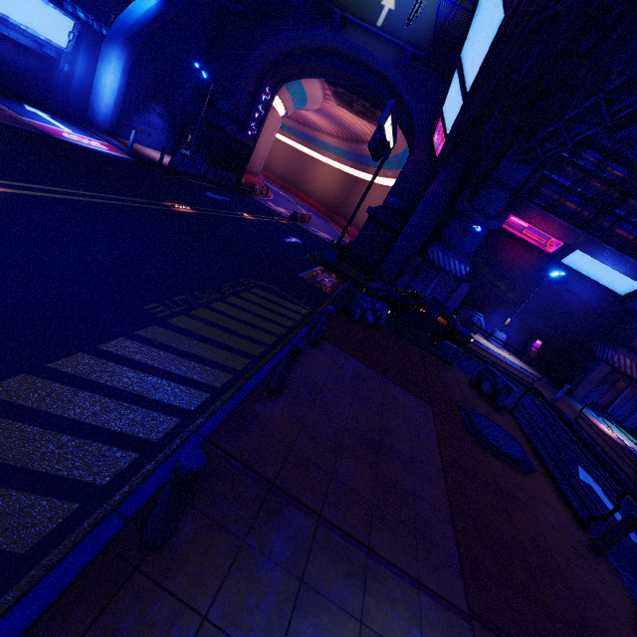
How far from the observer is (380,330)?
12.1 m

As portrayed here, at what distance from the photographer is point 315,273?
15.7 m

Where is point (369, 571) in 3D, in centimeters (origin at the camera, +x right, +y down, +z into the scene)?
(59, 291, 366)

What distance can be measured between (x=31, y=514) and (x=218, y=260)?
339 inches

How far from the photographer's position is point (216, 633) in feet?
8.44

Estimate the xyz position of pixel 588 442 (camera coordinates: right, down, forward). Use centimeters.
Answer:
(1126, 516, 1327)

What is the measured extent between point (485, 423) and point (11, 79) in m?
26.2

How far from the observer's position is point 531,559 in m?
5.20

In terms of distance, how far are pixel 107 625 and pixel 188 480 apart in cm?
110

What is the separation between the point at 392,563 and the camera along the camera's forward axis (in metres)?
3.89

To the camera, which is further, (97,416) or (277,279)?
(277,279)

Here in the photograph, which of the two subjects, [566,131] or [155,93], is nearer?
[566,131]

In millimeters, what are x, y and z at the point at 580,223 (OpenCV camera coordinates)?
(16546, -5997, 20094)

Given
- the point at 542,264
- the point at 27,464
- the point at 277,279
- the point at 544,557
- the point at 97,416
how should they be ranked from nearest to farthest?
the point at 27,464, the point at 97,416, the point at 544,557, the point at 277,279, the point at 542,264

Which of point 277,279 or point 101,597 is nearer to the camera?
point 101,597

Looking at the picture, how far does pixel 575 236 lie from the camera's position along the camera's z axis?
65.5ft

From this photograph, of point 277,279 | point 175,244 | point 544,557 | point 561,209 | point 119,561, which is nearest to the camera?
point 119,561

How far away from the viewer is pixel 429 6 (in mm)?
18469

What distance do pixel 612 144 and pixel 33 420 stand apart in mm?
24171

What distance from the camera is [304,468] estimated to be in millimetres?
4492

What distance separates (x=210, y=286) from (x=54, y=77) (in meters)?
19.1

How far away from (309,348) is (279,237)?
41.7 feet

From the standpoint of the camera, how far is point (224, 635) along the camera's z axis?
259 cm
